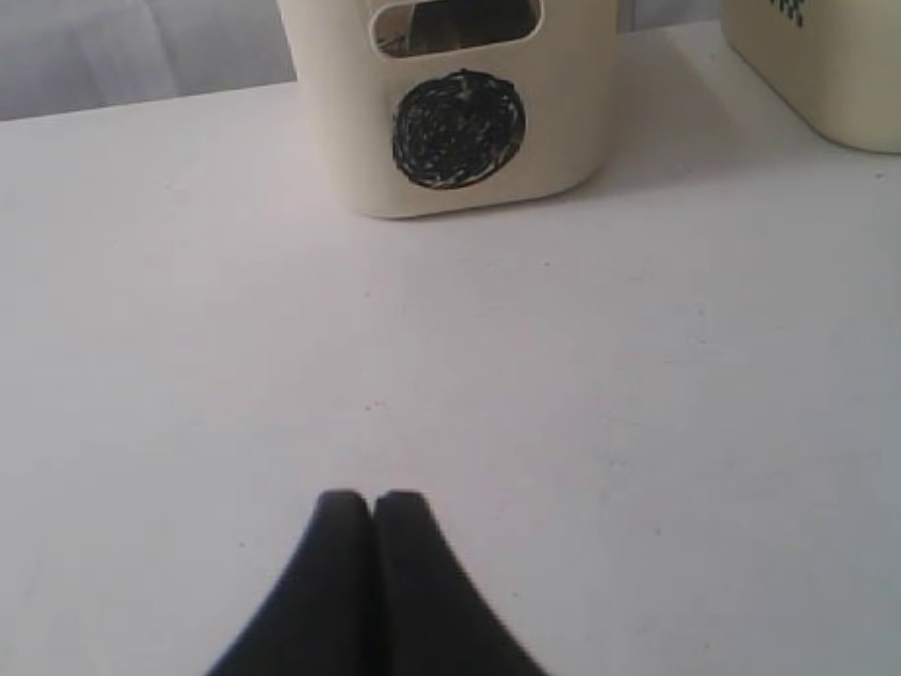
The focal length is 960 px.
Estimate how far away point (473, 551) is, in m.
0.324
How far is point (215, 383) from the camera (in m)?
0.424
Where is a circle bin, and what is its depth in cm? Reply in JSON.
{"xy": [454, 63], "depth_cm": 45.1}
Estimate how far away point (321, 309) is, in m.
0.460
